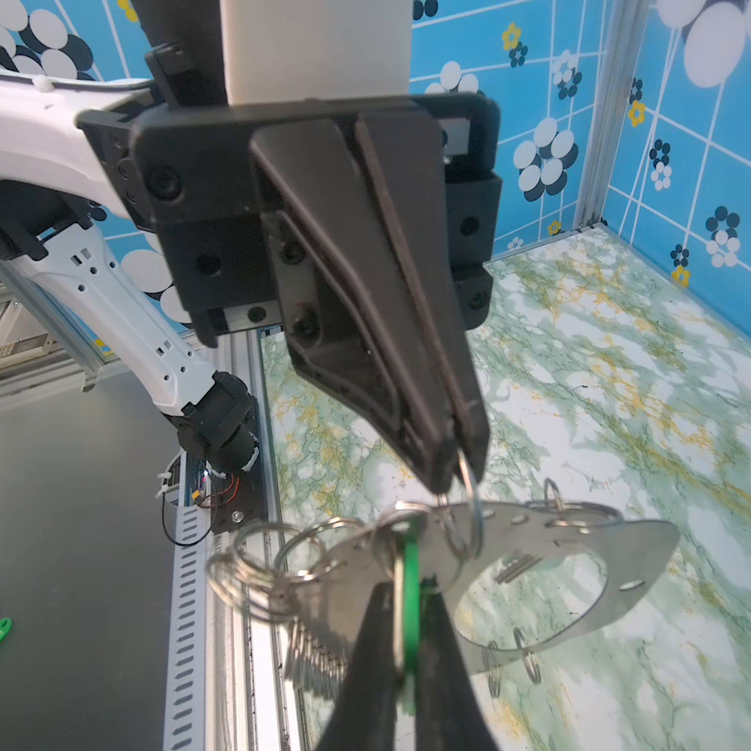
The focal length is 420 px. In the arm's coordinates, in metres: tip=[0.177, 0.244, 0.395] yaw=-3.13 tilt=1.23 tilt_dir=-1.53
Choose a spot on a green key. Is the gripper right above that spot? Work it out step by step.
Green key: pixel (410, 571)
Spot straight below the gripper: (429, 741)
Offset right in the picture ≈ 0.004 m
Offset up in the picture ≈ 0.004 m
Picture right, in the arm's axes = (cos(yaw), sin(yaw)) = (cos(-3.13), sin(-3.13)) = (-1.000, -0.012)
Picture up, in the arm's axes = (-sin(yaw), cos(yaw)) = (0.012, -1.000)
Move = offset right × picture right + offset up × picture up = 0.004 × (-1.000, -0.012) + 0.004 × (0.012, -1.000) = (-0.004, -0.004) m
Goal = tip + move = (0.177, 0.244) + (-0.004, -0.004) = (0.173, 0.240) m
Distance to move = √((-0.004)² + (-0.004)²) = 0.006 m
Lined up (within 0.02 m)? 0.006 < 0.02, so yes
